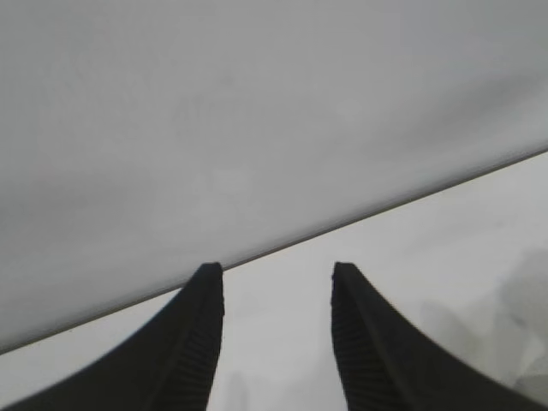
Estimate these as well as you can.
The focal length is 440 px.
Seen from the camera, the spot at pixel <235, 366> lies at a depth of 12.2 inches.
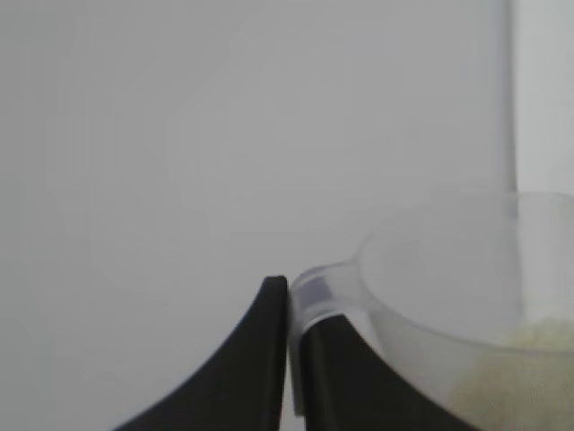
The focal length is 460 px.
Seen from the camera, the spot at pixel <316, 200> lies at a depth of 15.0 inches.
